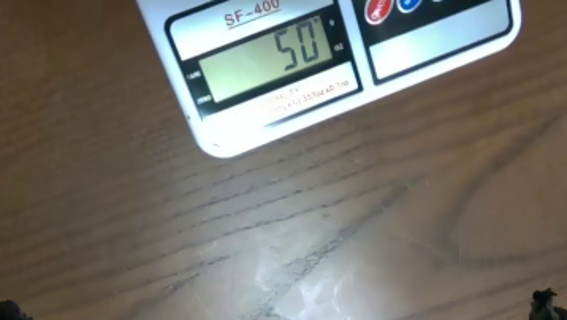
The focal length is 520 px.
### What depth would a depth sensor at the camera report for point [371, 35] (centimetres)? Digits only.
21.2

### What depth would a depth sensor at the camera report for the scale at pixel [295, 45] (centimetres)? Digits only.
20.7

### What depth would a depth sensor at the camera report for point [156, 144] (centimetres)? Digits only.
22.5

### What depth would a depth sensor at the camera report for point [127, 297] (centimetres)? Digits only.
23.8

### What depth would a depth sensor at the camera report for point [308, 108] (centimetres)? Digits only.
21.6

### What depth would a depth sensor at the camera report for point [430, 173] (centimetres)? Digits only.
25.0

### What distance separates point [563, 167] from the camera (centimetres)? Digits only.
26.2

